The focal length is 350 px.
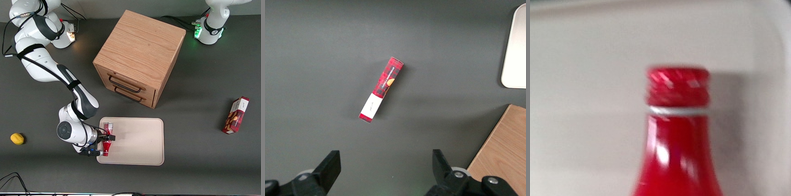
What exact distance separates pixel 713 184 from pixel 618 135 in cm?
6.8

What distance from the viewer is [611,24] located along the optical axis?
0.205m

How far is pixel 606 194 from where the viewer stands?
0.207 metres

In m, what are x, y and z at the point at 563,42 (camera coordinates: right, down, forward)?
(-0.057, -0.032, 0.215)

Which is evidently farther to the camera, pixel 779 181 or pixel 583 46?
pixel 583 46

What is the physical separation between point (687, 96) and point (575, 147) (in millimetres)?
92

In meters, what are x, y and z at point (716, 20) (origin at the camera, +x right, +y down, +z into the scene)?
(0.029, -0.039, 0.185)

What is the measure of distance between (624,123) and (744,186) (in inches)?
2.96

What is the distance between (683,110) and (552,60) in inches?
4.05

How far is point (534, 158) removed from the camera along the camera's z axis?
0.223 metres

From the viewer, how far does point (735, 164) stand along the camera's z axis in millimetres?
181

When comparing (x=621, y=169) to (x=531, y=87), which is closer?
(x=621, y=169)

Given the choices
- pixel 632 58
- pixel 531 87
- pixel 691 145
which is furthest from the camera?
pixel 531 87

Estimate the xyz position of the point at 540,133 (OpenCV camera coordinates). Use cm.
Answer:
(-7.5, 2.2, 22.2)

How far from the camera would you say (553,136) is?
21.8 centimetres

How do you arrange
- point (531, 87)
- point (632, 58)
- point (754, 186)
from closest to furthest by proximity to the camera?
point (754, 186) < point (632, 58) < point (531, 87)

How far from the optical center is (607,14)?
20.6 centimetres

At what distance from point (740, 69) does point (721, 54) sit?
13 mm

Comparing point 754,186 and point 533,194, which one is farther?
point 533,194

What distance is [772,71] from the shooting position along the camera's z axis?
0.176m

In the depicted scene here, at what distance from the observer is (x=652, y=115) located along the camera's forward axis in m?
0.160

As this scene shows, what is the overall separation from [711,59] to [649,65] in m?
0.035

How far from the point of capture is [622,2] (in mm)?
203
